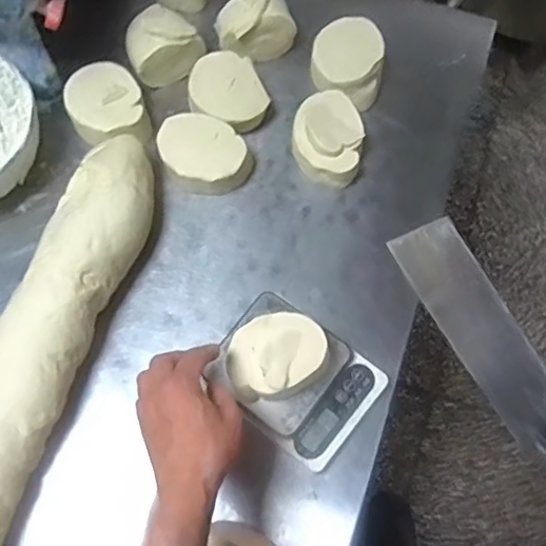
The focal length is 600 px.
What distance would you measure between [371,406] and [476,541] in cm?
95.8

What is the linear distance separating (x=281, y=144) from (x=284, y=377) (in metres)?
0.340

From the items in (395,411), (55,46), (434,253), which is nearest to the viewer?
(434,253)

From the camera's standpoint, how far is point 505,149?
179.0cm

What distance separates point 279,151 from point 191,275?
0.202m

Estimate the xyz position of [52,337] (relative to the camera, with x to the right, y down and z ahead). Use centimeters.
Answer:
(-22.3, 6.7, 61.7)

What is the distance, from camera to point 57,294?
2.067ft

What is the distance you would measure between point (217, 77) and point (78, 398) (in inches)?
16.47

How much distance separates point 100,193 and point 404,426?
106.1 cm

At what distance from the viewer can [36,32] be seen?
761mm

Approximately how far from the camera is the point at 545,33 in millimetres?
1768

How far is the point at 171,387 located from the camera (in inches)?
19.48

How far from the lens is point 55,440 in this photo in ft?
2.142

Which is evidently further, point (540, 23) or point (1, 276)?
point (540, 23)

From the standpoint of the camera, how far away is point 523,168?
1.777 m

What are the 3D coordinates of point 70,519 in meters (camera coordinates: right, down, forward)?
(-0.216, 0.263, 0.627)

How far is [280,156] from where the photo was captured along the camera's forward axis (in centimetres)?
79.6

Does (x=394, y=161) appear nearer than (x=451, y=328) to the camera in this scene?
No

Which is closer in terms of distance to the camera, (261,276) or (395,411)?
(261,276)

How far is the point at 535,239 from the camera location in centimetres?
168.9

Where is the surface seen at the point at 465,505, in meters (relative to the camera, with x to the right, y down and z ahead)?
(0.470, 0.567, 1.407)

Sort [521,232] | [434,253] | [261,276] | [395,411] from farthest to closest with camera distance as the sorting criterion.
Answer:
[521,232]
[395,411]
[261,276]
[434,253]

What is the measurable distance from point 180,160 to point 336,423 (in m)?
0.358
